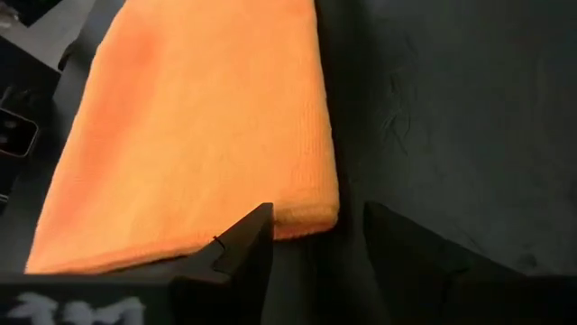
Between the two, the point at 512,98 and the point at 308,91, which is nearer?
the point at 512,98

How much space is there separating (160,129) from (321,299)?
0.456 feet

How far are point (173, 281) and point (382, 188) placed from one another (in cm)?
9.6

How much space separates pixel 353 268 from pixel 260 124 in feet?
0.26

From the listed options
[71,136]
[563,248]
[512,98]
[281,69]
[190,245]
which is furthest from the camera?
[71,136]

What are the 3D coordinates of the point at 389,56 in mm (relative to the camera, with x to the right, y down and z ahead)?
(49, -53, 143)

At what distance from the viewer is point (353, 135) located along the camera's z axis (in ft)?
0.43

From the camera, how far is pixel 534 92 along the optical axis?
106mm

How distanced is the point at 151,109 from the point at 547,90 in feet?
0.69

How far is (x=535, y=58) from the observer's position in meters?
0.11

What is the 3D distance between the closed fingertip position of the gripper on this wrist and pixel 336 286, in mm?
28

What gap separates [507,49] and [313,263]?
0.12 meters

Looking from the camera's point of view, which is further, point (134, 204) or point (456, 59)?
point (134, 204)

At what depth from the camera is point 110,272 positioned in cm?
15.4

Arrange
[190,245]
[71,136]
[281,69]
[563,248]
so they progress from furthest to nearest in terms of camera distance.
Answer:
[71,136] > [281,69] > [190,245] > [563,248]

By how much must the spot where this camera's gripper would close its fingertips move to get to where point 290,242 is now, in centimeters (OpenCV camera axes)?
(-1.0, 1.5, 1.5)

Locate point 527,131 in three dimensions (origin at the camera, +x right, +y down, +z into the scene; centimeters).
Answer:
(8.4, -1.1, 10.1)

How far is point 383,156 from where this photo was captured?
0.12 metres

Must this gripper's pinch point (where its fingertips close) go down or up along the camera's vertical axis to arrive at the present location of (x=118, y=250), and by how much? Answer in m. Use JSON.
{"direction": "down", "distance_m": 0.027}

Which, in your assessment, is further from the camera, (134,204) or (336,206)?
(134,204)

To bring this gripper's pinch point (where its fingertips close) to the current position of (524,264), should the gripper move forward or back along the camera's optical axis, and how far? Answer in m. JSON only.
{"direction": "back", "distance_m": 0.023}

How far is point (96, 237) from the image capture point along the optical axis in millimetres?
163

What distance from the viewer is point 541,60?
0.11 metres

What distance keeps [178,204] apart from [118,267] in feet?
0.15

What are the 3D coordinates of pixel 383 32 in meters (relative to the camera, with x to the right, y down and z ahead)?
(0.049, -0.068, 0.151)

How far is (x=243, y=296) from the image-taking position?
0.07 m

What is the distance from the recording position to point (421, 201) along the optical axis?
0.11 meters
